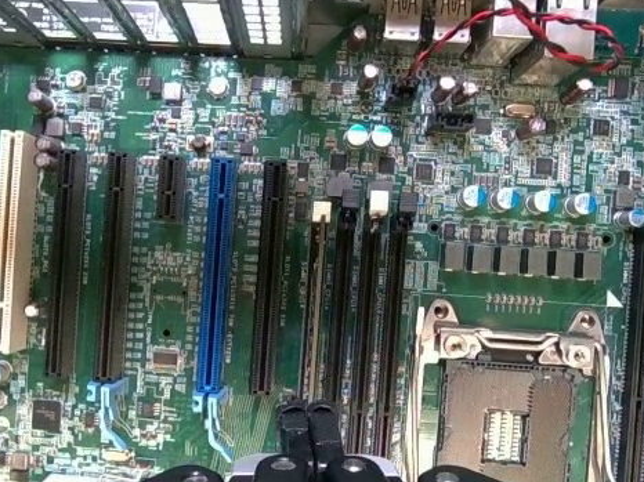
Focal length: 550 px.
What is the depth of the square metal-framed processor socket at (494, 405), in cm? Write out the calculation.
Actual size ≈ 7.5 cm
Endpoints: (408, 399), (607, 413)
Apparent size = √((607 - 408)² + (413 - 399)²) = 199 px
Distance = focal length × actual size / apparent size = 550 × 7.5 / 199 = 20.7 cm
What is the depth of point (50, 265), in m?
0.216
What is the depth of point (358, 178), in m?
0.215
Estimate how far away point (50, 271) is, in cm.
21.7
